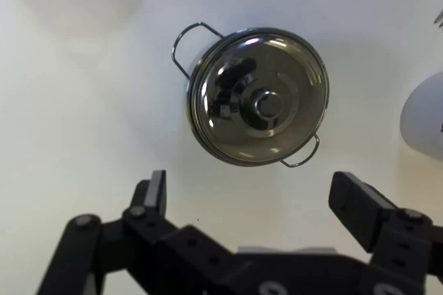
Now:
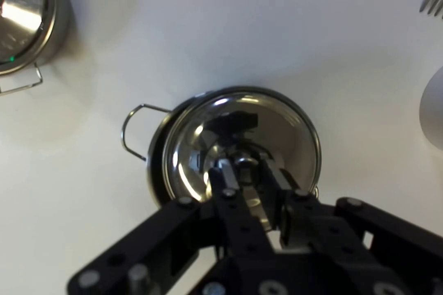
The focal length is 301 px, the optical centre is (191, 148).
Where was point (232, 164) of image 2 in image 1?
moved
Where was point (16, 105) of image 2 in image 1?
out of view
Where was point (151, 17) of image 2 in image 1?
out of view
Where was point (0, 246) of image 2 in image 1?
[0, 127]
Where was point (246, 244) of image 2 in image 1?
on the gripper
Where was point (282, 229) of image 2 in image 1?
on the gripper
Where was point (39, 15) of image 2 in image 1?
out of view
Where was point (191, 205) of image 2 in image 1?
on the gripper
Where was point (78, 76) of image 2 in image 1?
out of view
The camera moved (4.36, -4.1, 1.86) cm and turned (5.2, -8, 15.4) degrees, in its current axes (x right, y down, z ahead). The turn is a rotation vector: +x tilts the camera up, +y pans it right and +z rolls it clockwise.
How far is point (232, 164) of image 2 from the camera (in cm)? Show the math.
In image 1: it moved, so can't triangulate
Depth ≈ 16.2 cm
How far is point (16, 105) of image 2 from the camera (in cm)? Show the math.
In image 1: out of view, so can't triangulate
Depth ≈ 24.1 cm
